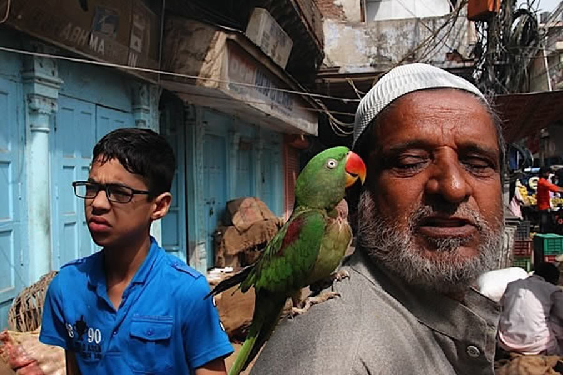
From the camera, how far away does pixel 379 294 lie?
1.24 m

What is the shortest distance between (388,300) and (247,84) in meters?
5.86

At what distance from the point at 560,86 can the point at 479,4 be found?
7.74 ft

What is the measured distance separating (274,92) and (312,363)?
25.0 feet

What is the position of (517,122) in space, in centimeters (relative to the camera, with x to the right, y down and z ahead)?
(284, -78, 586)

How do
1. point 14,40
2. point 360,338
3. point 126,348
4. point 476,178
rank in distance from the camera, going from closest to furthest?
point 360,338 → point 476,178 → point 126,348 → point 14,40

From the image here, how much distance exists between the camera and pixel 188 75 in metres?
5.63

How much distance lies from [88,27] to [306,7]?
20.2 feet

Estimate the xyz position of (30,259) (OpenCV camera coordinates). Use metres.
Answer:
(-2.13, 0.61, 4.13)

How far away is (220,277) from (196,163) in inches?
71.5

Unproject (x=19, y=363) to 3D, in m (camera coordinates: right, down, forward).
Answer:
(-1.65, 1.11, 3.07)

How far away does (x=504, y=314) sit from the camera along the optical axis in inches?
166

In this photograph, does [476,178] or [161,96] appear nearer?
[476,178]

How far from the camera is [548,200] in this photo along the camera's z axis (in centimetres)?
1212

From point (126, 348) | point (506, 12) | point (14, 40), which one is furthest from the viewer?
point (506, 12)

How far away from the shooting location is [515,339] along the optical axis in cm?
409

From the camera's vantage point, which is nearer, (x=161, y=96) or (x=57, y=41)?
(x=57, y=41)

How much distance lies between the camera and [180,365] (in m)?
1.89

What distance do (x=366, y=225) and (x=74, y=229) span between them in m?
4.11

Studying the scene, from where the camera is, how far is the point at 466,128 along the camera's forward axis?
1.37 meters

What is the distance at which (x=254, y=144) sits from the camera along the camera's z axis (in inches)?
429

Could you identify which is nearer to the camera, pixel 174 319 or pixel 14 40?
pixel 174 319

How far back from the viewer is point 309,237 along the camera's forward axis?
1.88 meters
